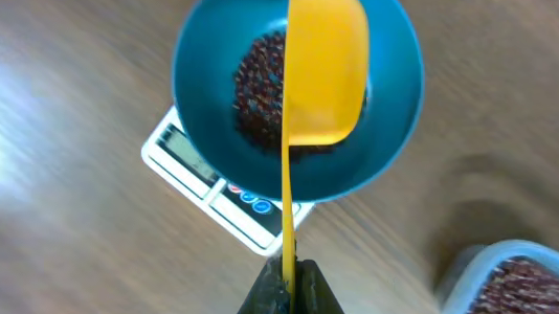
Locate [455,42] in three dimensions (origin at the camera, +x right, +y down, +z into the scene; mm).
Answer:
(174, -113, 323)

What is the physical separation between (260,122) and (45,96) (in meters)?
0.217

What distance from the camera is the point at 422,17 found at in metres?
0.324

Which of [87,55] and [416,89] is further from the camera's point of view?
[87,55]

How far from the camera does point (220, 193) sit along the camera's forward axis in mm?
315

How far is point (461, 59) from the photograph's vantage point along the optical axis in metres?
0.323

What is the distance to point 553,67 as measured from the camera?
0.320 meters

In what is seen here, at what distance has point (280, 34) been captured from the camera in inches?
11.25

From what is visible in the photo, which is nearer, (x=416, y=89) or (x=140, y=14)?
(x=416, y=89)

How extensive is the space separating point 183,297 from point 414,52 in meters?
0.297

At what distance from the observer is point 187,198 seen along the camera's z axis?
0.333 meters

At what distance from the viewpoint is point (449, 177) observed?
0.324 metres

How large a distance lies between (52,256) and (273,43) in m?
0.292

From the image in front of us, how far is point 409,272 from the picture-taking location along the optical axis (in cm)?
32.6

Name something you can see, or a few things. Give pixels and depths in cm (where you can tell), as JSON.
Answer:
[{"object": "beans", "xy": [261, 95], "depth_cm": 28.8}, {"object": "yellow scoop", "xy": [325, 63]}, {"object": "bowl", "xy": [389, 120], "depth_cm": 24.7}]

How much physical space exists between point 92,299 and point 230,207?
165 millimetres

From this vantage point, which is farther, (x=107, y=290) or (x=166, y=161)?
(x=107, y=290)

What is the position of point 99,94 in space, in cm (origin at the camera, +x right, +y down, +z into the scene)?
(-17.3, -6.0, 33.5)
